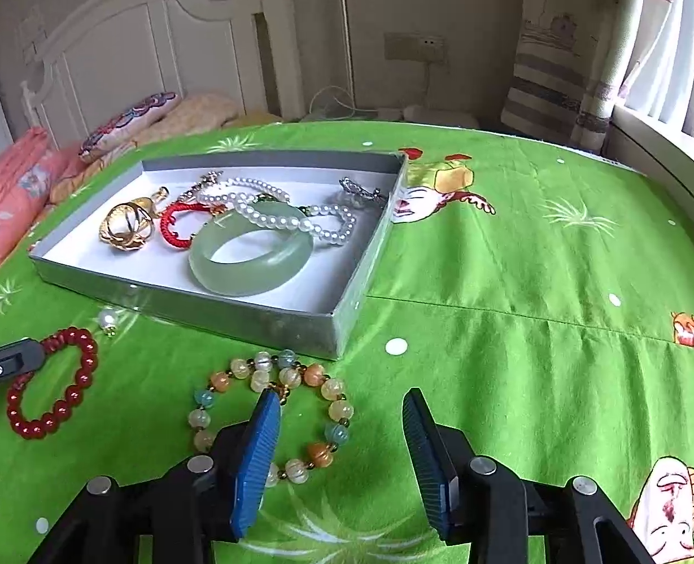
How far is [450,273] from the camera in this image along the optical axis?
0.640 ft

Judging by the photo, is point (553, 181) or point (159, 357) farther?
point (553, 181)

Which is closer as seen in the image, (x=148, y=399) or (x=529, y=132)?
(x=148, y=399)

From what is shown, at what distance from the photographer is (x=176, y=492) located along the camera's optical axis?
6.0 centimetres

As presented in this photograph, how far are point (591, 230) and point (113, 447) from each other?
0.345m

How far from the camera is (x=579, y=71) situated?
1.612 ft

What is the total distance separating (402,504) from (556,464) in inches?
2.59

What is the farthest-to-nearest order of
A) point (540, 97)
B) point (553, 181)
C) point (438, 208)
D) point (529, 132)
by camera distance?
point (529, 132) > point (540, 97) > point (553, 181) > point (438, 208)

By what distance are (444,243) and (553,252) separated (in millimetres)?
78

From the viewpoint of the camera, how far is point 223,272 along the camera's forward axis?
18.2 centimetres

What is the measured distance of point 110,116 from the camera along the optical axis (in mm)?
1104

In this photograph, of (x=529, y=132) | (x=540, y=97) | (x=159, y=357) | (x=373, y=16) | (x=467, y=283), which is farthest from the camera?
(x=373, y=16)

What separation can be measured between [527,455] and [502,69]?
3.481 ft

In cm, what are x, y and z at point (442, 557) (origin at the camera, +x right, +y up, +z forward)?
(3.4, -9.4, 8.9)

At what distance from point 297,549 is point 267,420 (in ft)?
0.174

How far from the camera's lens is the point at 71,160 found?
941 mm

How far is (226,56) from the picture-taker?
2.993 ft

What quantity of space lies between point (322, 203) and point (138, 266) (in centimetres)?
14.8

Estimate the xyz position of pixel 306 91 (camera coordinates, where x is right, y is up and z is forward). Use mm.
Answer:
(-124, 611, 991)

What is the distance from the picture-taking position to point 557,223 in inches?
9.17

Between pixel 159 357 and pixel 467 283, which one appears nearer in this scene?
pixel 159 357

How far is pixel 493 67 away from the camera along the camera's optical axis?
32.10 inches

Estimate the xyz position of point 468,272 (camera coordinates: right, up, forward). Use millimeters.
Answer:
(71, 6, 195)
